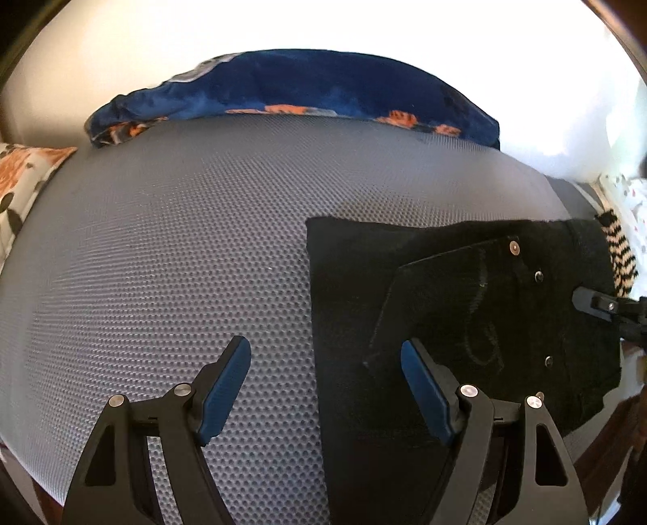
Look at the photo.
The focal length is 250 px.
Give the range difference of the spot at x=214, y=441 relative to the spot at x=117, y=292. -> Approximately -4.2 centimetres.
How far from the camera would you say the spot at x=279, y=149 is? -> The spot at x=279, y=149 sits about 28.6 centimetres away.
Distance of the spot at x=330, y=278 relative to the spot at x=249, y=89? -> 32.0 centimetres or so.
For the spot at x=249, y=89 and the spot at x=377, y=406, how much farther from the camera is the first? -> About 15.9 centimetres further away.
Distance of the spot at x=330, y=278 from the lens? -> About 16.1 centimetres.
